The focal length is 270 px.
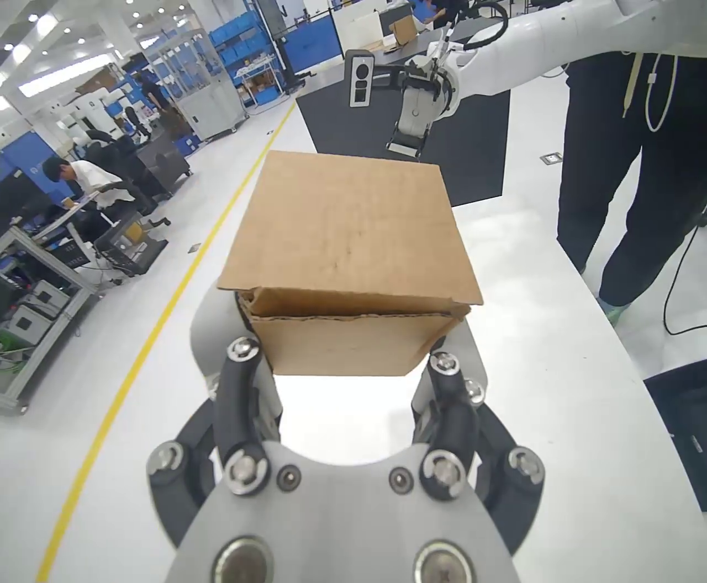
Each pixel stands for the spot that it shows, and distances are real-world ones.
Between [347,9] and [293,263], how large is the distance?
25.961ft

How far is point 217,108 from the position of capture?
509.7cm

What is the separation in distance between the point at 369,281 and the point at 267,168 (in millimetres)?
69

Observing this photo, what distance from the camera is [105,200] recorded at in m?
2.578

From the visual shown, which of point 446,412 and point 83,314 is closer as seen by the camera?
point 446,412

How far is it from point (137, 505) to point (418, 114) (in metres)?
1.757

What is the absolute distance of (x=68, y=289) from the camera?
7.916 feet

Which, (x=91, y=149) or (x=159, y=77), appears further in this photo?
(x=159, y=77)

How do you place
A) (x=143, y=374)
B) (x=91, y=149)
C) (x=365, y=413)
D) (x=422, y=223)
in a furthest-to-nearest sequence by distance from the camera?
(x=91, y=149) > (x=143, y=374) > (x=365, y=413) > (x=422, y=223)

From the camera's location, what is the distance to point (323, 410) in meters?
0.426

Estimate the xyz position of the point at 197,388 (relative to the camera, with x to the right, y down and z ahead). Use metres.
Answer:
(-0.805, 0.510, 1.417)

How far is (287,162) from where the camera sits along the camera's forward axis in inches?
4.45

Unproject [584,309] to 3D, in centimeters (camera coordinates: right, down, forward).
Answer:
(36.1, 2.2, 38.1)

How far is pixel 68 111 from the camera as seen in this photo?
118.95 inches

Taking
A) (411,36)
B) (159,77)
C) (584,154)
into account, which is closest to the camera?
(584,154)

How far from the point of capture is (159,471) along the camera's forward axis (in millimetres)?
66

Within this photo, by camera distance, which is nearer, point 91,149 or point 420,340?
point 420,340

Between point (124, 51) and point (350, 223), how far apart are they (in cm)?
856.9

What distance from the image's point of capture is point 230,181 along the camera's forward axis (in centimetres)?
347.8

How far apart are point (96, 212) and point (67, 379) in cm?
162.7

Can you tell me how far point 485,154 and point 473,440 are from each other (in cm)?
127.4

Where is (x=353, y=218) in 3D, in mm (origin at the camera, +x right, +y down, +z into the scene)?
(3, -28, 97)

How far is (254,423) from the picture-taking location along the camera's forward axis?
0.072 metres
